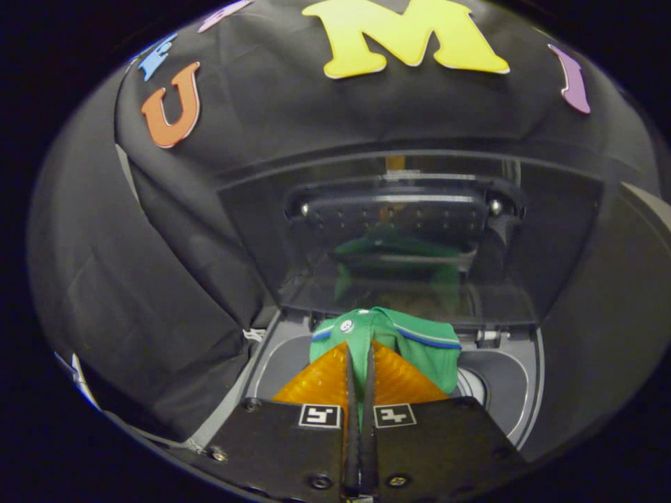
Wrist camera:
Operator: Given 9 centimeters, is the washer seen at (510, 377) nearer the camera than that? True or false?
Robot: false
Operator: Given 20 centimeters, is the spot at (247, 132) nearer the camera than that? True or false?
Robot: false
Operator: Given 10 centimeters, is the spot at (477, 379) nearer the camera than that? True or false?
Robot: false
